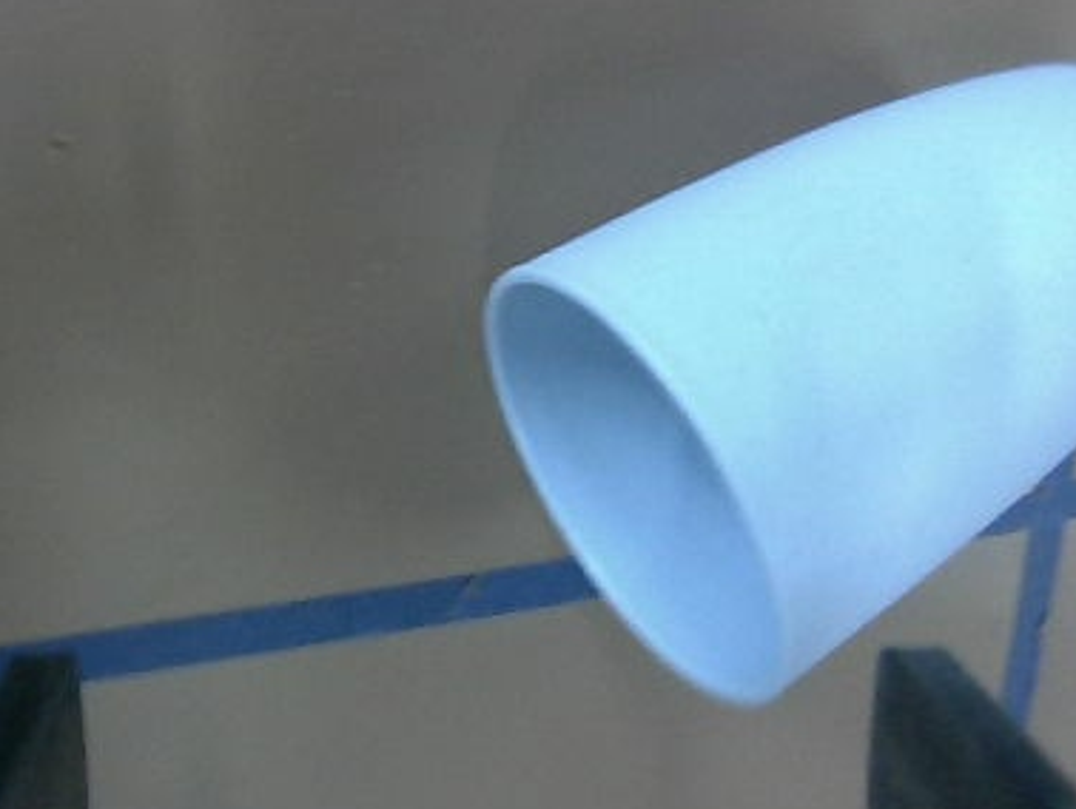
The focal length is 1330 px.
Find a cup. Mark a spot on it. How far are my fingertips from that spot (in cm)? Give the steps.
Where the fingertips would meet: at (475, 692), depth ≈ 15.9 cm
Cup: at (784, 385), depth ≈ 17.8 cm
Ahead = object depth - fingertip depth = 17.8 - 15.9 = 1.9 cm
Right of the fingertips ≈ 4.3 cm
Down from the fingertips ≈ -3.6 cm
Straight-line distance = √(ahead² + right² + down²) = √(1.9² + 4.3² + (-3.6)²) = 5.9 cm
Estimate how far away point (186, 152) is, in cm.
21.3
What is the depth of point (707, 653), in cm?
21.5
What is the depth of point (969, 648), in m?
0.31
